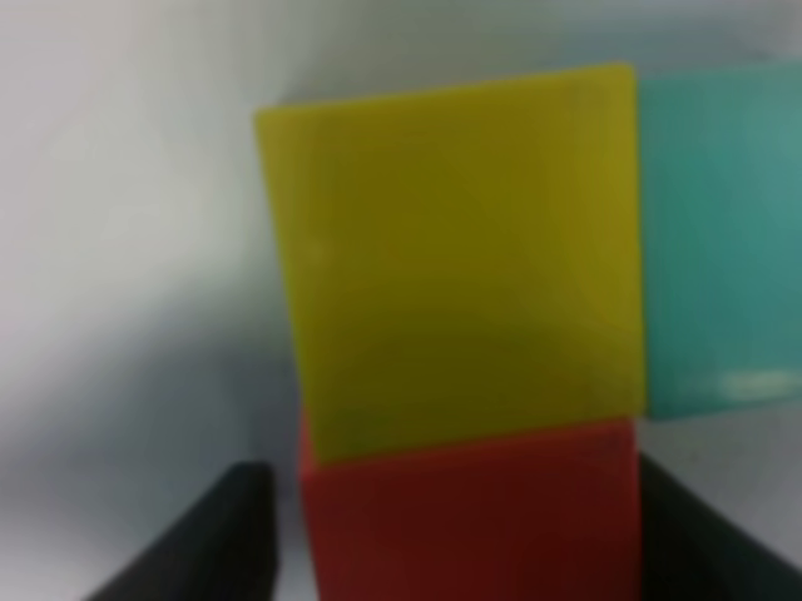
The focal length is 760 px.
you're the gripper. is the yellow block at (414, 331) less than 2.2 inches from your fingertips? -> Yes.
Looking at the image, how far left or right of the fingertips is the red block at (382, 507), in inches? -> Left by 0.2 inches.
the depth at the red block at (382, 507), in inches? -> 3.7 inches.
